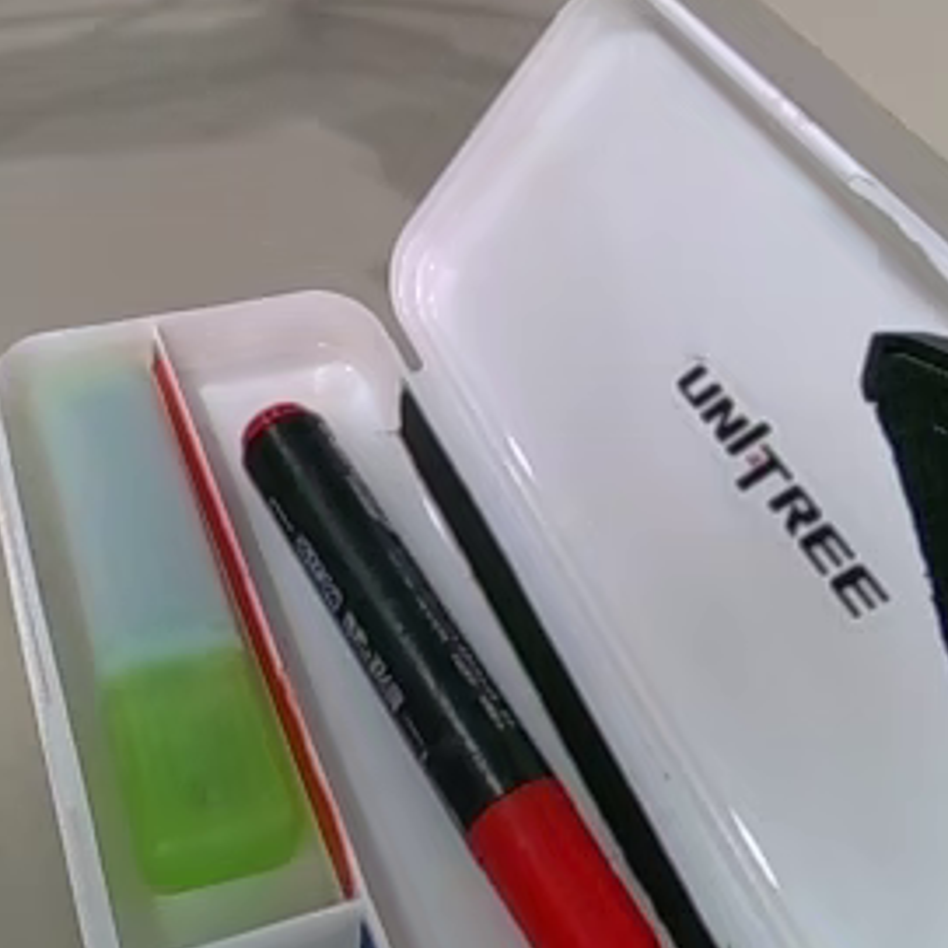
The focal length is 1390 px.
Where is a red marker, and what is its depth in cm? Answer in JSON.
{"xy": [592, 942], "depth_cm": 20.1}
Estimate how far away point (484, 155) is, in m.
0.289
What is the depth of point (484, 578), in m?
0.259
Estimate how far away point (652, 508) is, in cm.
23.6
